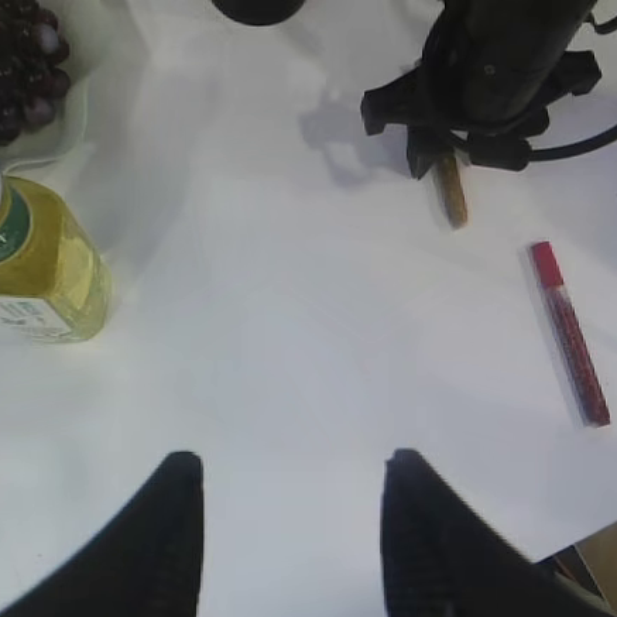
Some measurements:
- Is the gripper pointing at the bottle at x=6, y=240 tightly enough, meaning within 0.05 m?
- No
- The red tube at x=571, y=332 on the left side of the tool?
- No
